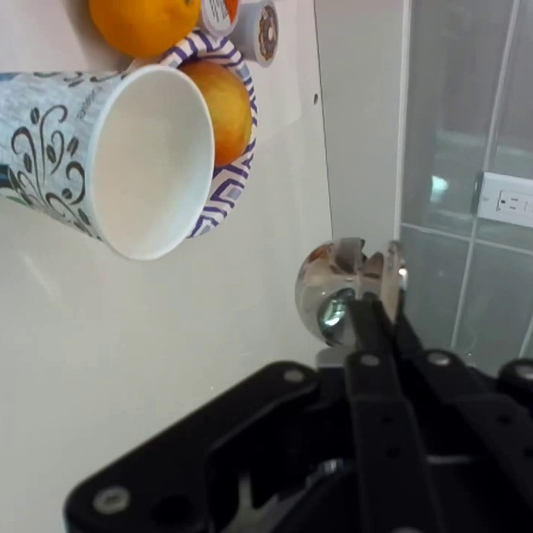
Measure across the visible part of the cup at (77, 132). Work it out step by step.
Real size ≈ 6.9 cm
Endpoints: (74, 72), (82, 232)
Apparent size = sqrt((82 - 74)^2 + (232 - 72)^2) = 160 px
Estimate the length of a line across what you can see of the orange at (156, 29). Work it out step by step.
Real size ≈ 5.5 cm
Endpoints: (98, 29), (192, 29)
Apparent size = 192 - 98 = 94 px
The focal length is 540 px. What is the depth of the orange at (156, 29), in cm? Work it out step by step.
Distance = focal length * real size / apparent size = 540 * 5.5 / 94 = 31.6 cm
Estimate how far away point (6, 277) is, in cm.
32.1
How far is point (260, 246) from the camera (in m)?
0.61
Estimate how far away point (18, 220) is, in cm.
31.8
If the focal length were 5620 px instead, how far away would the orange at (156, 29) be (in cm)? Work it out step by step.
Distance = focal length * real size / apparent size = 5620 * 5.5 / 94 = 328.8 cm
